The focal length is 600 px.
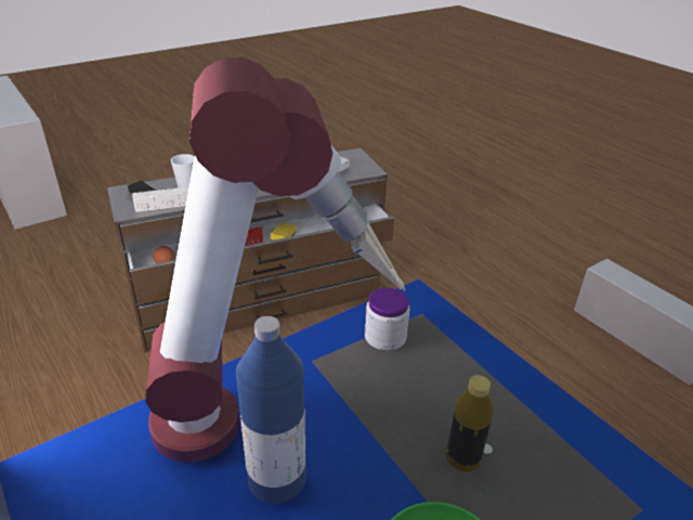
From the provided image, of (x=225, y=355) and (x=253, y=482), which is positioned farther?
(x=225, y=355)

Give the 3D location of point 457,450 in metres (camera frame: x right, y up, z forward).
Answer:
(0.169, -0.290, 0.916)

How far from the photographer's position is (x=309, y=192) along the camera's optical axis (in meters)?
0.754

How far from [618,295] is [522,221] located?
0.796m

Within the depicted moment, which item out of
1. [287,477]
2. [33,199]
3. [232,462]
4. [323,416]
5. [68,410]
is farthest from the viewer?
[33,199]

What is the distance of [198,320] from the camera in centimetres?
81.3

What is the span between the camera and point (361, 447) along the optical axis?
3.174 ft

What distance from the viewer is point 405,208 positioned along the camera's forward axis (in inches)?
114.30

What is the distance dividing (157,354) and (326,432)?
30.6 centimetres

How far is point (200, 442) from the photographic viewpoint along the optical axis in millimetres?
926

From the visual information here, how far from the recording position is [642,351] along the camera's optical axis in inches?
82.72

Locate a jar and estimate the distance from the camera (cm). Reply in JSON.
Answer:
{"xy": [387, 319], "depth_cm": 110.4}

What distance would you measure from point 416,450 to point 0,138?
7.436 feet

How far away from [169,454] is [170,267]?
0.945m

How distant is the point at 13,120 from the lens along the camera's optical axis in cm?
247.5

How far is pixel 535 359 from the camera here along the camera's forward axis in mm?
2080

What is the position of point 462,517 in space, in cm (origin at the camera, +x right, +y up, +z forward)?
(16.2, -35.7, 83.3)

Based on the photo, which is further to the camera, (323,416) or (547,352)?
(547,352)

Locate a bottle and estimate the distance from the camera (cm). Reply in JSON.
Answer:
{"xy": [272, 415], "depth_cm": 77.2}
